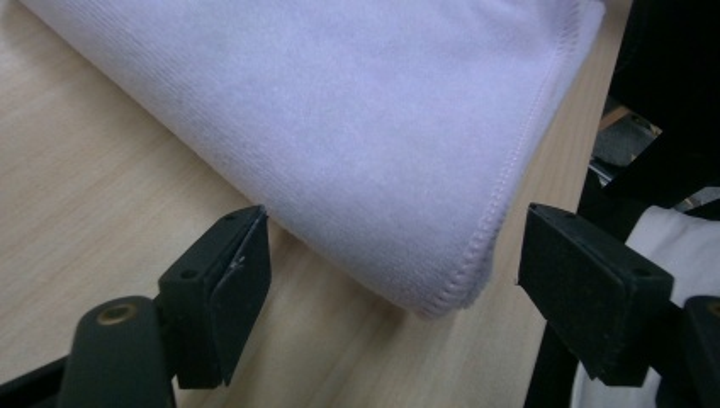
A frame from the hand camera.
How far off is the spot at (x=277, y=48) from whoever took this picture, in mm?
About 107 millimetres
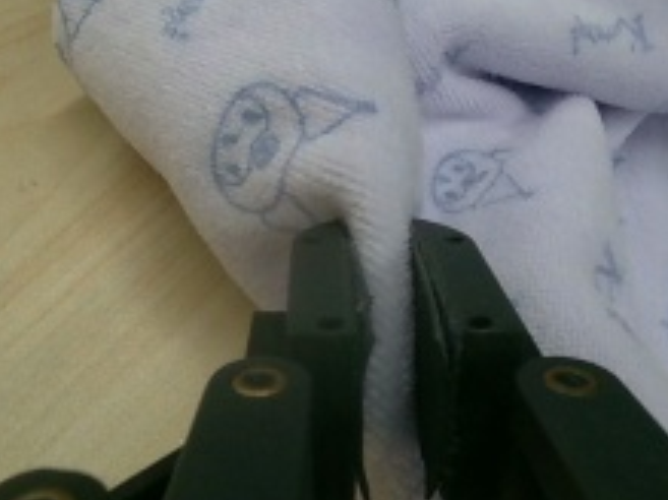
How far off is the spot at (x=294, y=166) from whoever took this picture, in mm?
About 99 millimetres
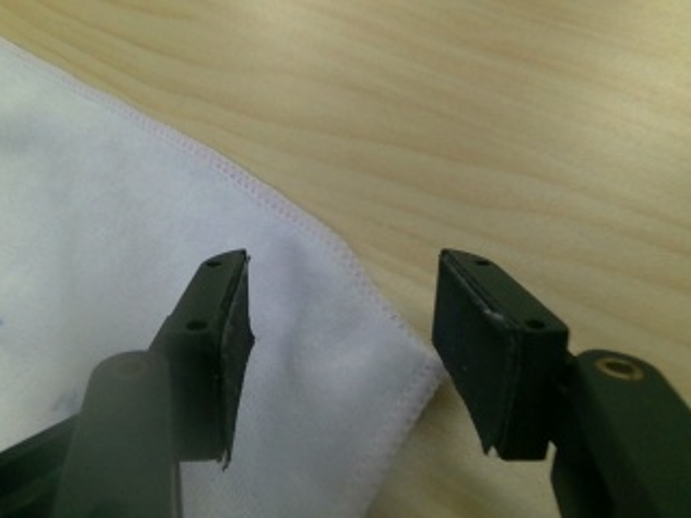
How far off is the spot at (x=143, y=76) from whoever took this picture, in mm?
About 165 millimetres
